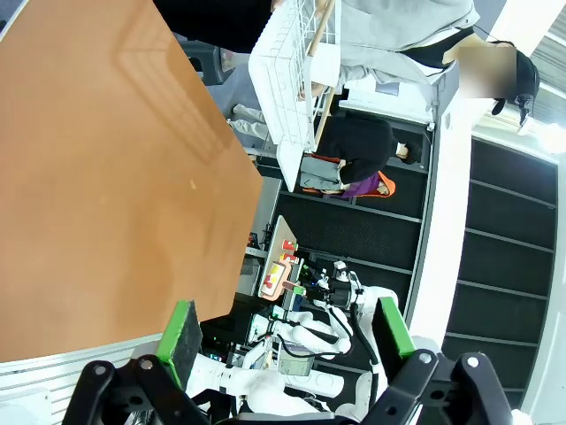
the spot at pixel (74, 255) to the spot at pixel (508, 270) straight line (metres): 5.00
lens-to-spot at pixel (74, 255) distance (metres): 0.41
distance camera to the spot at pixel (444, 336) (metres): 3.80
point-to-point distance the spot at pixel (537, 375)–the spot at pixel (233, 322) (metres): 4.52
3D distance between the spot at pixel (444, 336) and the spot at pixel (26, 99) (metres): 4.68
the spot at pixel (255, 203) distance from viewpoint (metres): 1.34
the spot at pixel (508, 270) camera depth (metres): 3.80
